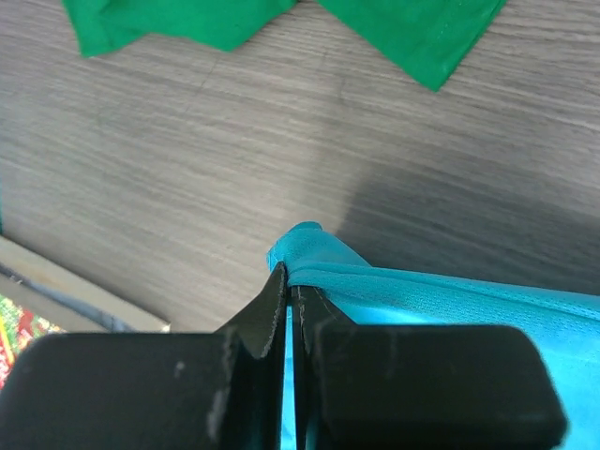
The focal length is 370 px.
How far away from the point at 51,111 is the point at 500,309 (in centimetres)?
31.0

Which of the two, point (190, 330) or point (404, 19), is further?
point (190, 330)

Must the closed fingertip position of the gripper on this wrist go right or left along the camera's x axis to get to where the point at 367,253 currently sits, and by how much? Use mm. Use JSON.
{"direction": "right", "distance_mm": 41}

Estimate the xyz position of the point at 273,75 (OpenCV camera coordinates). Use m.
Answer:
(-0.015, -0.082, 0.199)

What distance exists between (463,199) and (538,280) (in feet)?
0.18

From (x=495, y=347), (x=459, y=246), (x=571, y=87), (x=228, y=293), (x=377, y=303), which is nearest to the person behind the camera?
(x=495, y=347)

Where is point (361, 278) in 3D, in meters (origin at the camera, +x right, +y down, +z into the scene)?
(0.022, 0.019, 0.134)

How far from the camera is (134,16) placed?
198 mm

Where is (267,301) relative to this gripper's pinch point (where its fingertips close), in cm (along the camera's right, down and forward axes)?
(-0.6, 0.3, -4.3)

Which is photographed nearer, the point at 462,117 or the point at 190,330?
the point at 462,117

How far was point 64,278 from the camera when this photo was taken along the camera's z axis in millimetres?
301

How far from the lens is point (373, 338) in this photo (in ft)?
0.11

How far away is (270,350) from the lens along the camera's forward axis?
6.9cm

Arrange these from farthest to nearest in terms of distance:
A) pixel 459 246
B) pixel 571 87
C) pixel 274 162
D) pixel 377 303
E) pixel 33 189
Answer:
pixel 33 189, pixel 274 162, pixel 459 246, pixel 571 87, pixel 377 303

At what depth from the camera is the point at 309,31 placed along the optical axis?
18.5 centimetres

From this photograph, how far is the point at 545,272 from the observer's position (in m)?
0.18

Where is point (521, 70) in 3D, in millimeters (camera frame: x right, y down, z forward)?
(96, -68, 158)

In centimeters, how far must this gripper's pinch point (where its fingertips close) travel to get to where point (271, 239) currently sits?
8.1

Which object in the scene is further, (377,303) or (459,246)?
(459,246)

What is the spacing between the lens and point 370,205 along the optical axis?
7.85 inches

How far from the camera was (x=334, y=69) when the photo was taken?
7.34 inches

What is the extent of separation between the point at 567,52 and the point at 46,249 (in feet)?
1.25

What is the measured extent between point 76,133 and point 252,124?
145mm

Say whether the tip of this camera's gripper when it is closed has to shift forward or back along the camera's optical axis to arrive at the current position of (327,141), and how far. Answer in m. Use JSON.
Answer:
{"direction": "forward", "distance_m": 0.049}

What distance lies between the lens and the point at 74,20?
227mm

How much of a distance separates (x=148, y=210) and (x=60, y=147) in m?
0.09

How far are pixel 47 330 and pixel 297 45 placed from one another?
27.6cm
